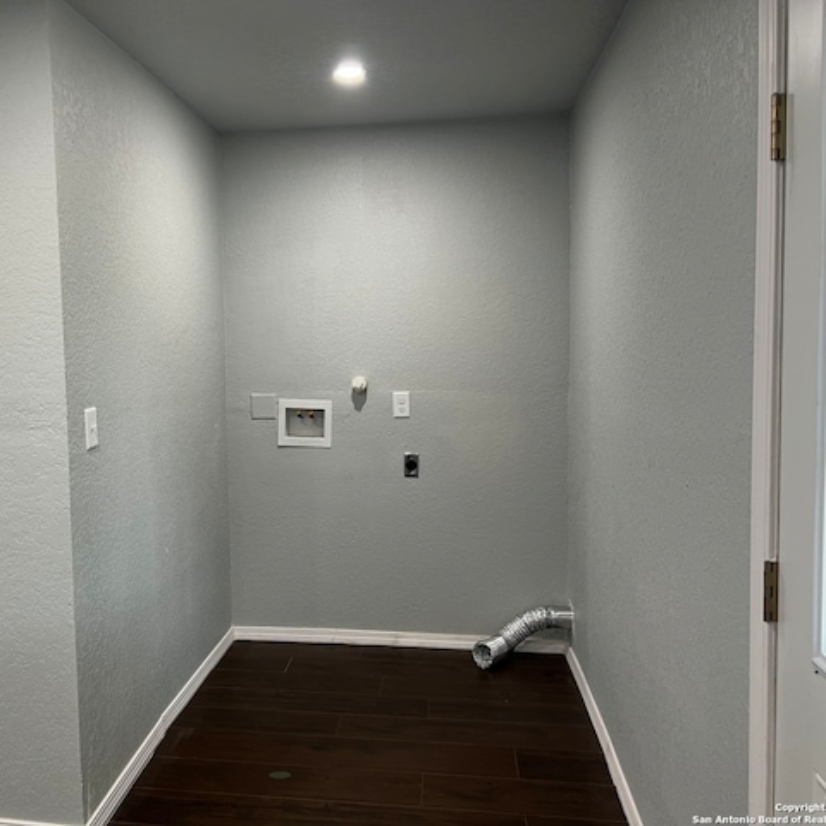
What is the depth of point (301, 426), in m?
3.824
